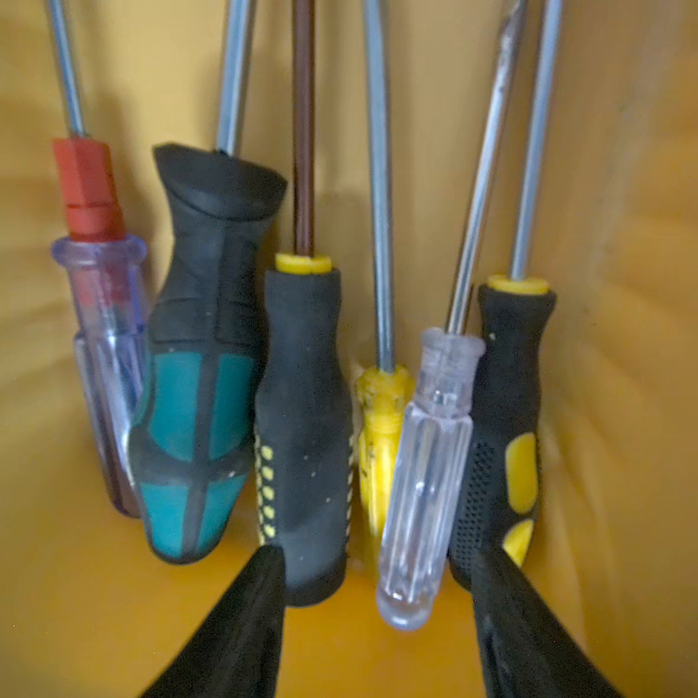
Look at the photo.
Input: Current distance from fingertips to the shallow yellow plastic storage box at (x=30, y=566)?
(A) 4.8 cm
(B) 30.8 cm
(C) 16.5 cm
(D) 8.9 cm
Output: (D)
